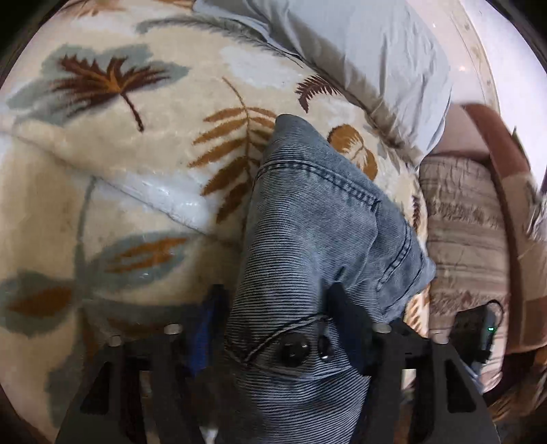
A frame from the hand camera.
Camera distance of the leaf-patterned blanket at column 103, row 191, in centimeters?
9.0 cm
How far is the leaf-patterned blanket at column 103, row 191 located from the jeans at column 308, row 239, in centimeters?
12.1 cm
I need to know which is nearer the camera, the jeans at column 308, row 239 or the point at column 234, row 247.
the jeans at column 308, row 239
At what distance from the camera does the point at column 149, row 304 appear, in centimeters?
9.6 cm
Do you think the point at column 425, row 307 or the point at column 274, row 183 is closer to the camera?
the point at column 274, row 183
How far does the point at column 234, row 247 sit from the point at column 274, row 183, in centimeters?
4.8 cm
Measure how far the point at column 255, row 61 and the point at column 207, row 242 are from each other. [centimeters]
23.4 cm
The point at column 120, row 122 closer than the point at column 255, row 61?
yep
